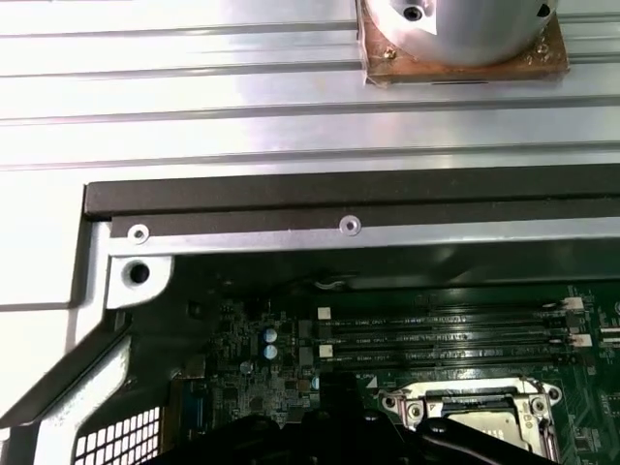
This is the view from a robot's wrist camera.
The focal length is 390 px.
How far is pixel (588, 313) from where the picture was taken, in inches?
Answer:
roughly 9.1 in
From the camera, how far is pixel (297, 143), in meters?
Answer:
roughly 0.287 m
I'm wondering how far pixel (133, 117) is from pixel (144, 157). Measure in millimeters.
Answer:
roughly 36 mm
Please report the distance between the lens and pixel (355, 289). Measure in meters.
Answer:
roughly 0.234 m
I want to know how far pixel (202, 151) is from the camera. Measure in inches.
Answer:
roughly 11.3 in
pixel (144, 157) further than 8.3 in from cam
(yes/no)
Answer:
yes
